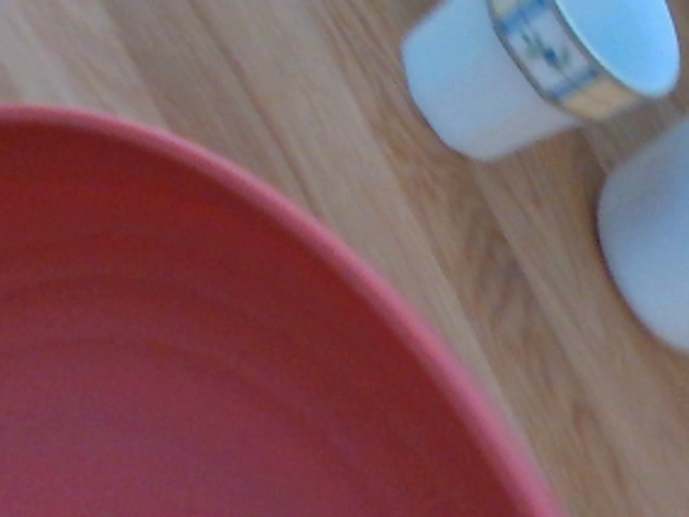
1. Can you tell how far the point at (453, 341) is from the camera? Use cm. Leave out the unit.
51.9
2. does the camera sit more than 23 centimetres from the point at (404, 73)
yes
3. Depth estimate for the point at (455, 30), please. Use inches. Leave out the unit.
21.3
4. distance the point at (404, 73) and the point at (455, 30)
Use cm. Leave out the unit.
3.1
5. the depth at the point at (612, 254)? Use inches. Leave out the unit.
24.2
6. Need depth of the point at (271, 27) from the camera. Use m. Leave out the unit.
0.515
